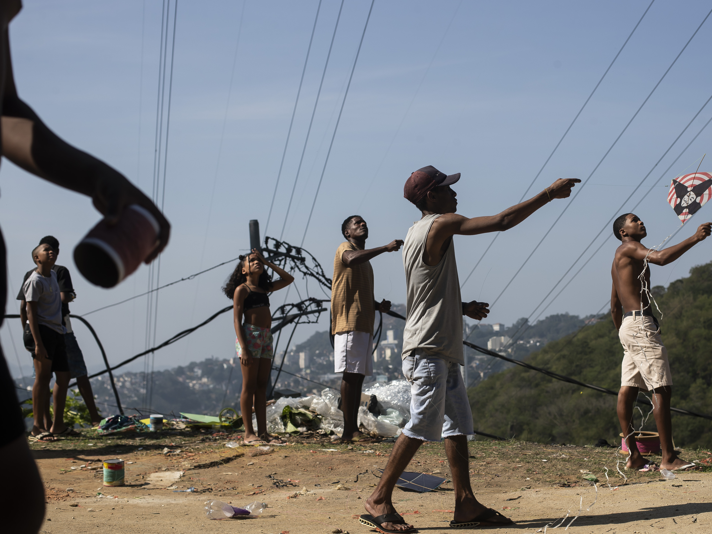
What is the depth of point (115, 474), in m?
5.023
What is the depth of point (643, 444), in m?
6.164
